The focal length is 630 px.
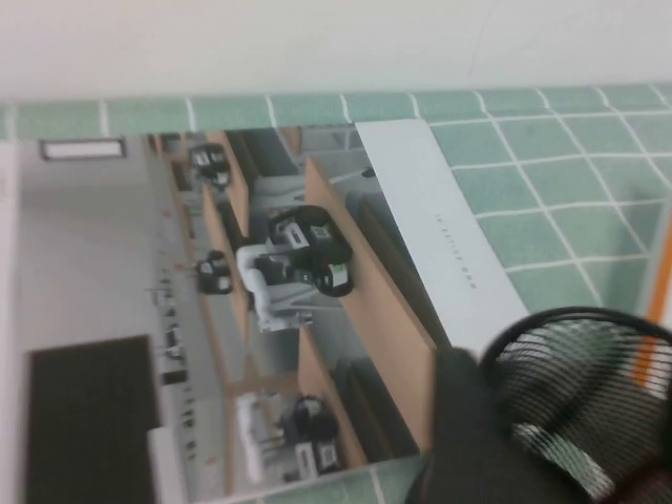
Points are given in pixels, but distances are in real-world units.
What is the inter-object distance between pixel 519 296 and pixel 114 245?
0.203 meters

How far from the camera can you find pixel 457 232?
348 millimetres

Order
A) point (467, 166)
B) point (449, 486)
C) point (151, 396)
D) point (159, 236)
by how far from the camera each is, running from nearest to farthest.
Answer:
point (449, 486)
point (151, 396)
point (159, 236)
point (467, 166)

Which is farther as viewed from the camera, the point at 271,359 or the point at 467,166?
the point at 467,166

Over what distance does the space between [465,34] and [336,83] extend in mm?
86

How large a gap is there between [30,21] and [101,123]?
0.063 meters

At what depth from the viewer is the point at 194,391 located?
0.883ft

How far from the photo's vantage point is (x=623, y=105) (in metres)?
0.452

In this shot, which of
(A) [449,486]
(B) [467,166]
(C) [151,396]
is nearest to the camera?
(A) [449,486]

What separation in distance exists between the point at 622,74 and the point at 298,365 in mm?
338

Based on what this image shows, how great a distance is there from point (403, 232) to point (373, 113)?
0.345 ft

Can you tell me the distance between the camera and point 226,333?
28.9cm

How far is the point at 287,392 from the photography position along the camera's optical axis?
10.79 inches

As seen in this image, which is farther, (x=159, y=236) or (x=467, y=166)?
(x=467, y=166)

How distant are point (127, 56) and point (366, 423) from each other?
240 mm

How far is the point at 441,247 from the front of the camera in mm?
340

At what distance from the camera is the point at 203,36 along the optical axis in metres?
0.361

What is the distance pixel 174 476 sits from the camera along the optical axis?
24.6cm

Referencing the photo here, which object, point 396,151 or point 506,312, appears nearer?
point 506,312

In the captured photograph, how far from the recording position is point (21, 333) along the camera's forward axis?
0.275 metres

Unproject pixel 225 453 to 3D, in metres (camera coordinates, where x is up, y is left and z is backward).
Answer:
(-0.077, 0.041, -0.254)

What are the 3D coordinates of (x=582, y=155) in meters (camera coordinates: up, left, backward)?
(0.066, -0.161, -0.407)

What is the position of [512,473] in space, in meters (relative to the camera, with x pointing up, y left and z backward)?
(-0.023, -0.020, -0.070)
